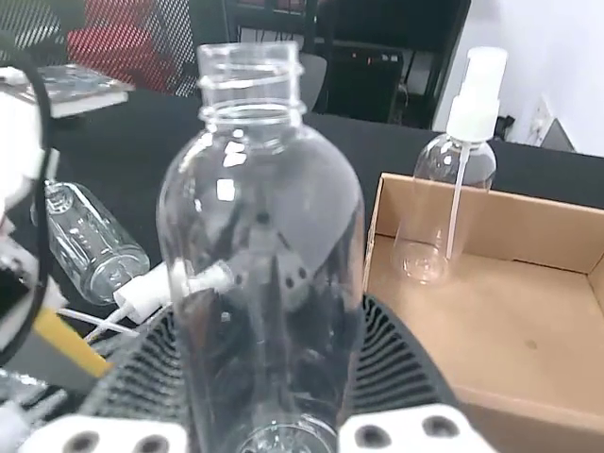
Any idea how far the spot at pixel (534, 360) is from the open bottle at (265, 245)? Give it in metres. Format: JSON
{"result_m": 0.236}
How distant is the spot at pixel (523, 351) from the spot at pixel (130, 260)? Give it in metres. Format: JSON
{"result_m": 0.255}
In this picture, how far from the camera is the spot at pixel (494, 321)? Give it in metres. Format: JSON
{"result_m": 0.289}
